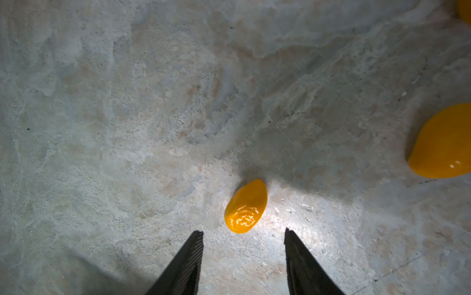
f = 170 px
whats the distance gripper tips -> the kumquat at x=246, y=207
2.1 cm
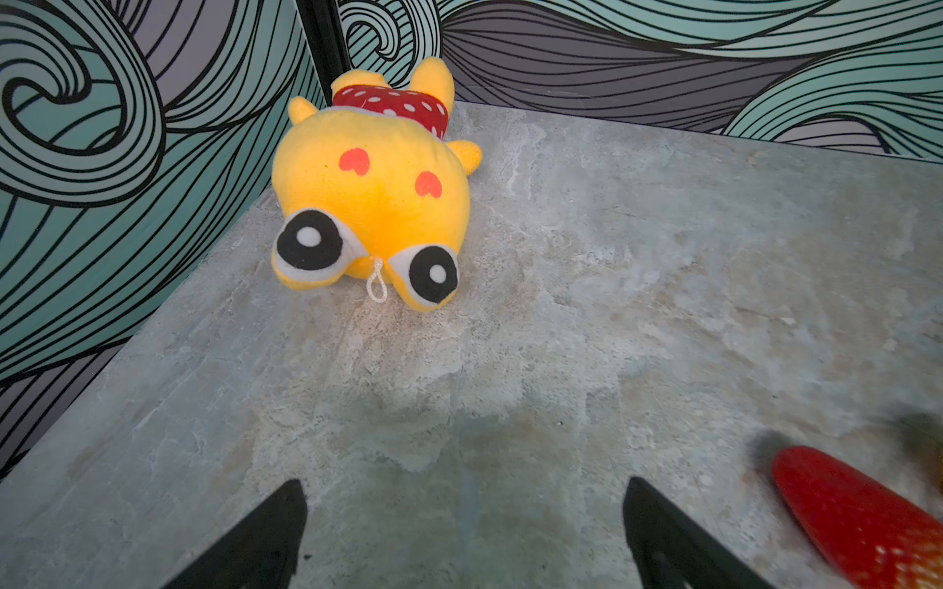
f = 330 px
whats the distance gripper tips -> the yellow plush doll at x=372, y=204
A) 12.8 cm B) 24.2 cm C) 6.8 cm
A
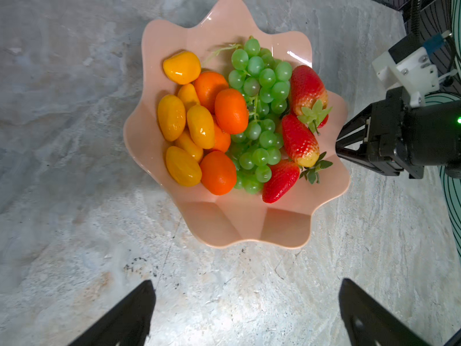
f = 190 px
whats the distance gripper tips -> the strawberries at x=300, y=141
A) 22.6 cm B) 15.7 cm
B
